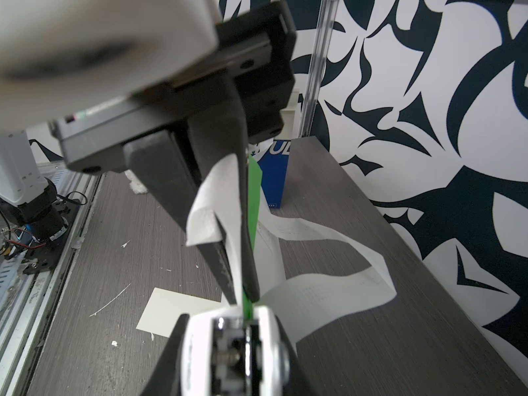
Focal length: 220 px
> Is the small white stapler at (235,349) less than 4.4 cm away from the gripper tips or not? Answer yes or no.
yes
